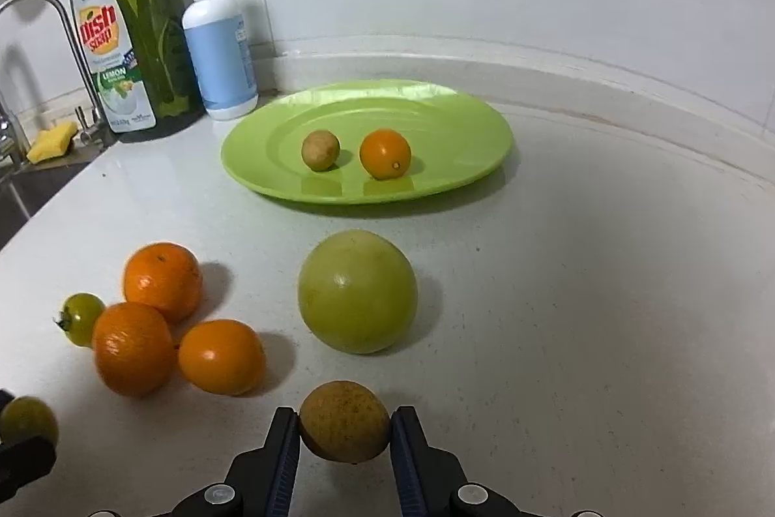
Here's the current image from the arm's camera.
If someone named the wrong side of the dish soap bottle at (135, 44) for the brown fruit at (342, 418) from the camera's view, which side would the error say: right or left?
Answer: Left
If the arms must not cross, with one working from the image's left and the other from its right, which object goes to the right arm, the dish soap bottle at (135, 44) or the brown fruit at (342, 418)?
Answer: The brown fruit
